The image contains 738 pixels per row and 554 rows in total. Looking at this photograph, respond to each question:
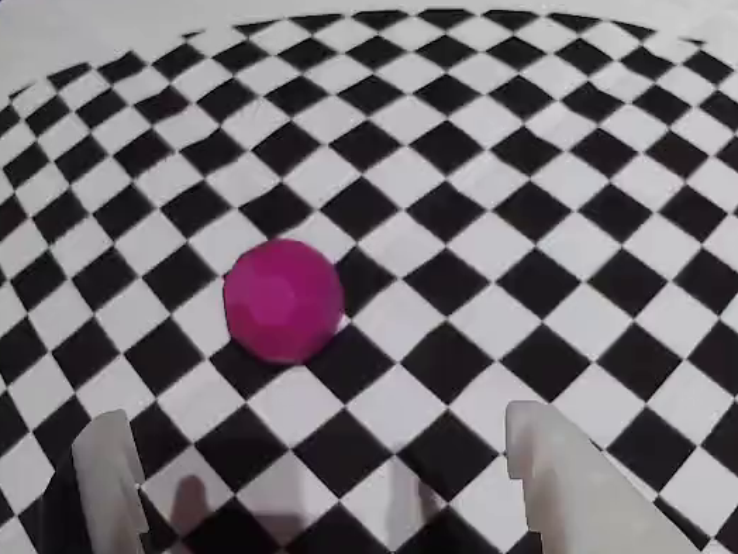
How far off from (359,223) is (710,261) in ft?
0.380

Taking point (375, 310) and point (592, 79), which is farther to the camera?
point (592, 79)

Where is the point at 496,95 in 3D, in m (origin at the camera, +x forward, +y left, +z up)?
(0.284, -0.047, 0.069)

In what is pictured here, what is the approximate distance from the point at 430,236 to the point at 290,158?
6.1 cm

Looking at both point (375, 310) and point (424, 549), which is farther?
point (375, 310)

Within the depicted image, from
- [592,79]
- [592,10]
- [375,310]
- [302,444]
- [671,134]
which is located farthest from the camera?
[592,10]

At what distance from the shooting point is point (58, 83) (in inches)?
12.44

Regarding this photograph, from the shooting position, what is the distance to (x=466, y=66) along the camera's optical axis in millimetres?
296

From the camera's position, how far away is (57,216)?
26.6 cm

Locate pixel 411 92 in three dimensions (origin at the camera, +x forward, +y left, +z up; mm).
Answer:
(288, -16, 70)

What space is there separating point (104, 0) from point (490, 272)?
259 mm

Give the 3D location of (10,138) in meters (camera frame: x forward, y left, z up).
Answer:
(0.297, 0.160, 0.061)

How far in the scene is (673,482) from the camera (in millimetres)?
190

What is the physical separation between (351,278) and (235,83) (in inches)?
4.37

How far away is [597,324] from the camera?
0.223 meters

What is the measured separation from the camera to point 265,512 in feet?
0.643

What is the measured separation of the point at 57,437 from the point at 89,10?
0.240 meters

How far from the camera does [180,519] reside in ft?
0.641

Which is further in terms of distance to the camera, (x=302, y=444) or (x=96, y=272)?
(x=96, y=272)

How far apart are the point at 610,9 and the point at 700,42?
4.4 cm

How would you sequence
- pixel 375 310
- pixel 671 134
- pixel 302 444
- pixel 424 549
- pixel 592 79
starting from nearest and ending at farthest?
1. pixel 424 549
2. pixel 302 444
3. pixel 375 310
4. pixel 671 134
5. pixel 592 79

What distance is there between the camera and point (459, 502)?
19.4cm

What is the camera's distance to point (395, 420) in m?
0.210
